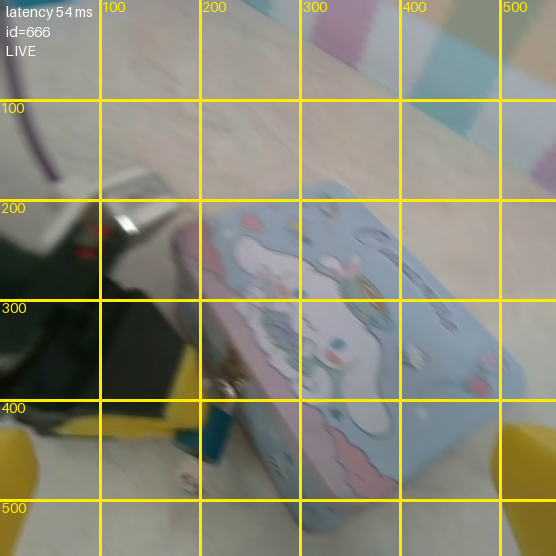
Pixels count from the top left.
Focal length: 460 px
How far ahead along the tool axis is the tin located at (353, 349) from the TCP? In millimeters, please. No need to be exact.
122 mm.

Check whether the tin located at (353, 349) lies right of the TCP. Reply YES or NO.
YES.

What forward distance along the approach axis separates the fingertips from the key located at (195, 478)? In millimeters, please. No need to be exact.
96 mm.

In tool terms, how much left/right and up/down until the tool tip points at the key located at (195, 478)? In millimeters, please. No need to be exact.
Left by 33 mm and down by 122 mm.

